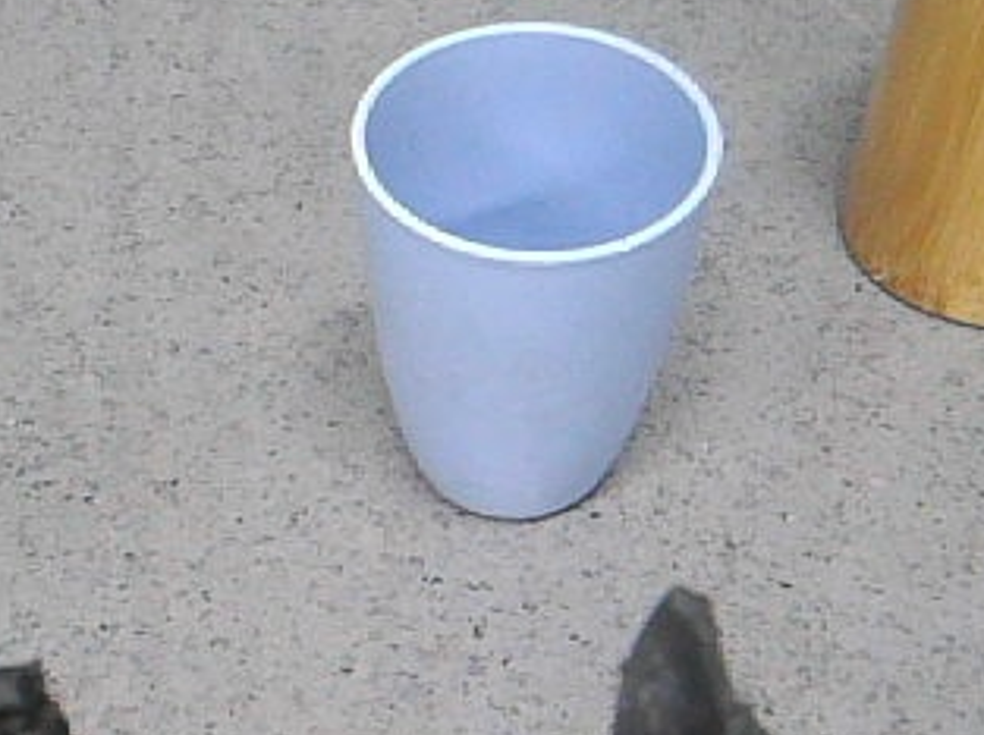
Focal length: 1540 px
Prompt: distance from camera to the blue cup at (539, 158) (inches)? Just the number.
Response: 14.6

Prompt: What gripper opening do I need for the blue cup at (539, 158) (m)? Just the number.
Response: 0.067

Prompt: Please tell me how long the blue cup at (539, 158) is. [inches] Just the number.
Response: 4.6

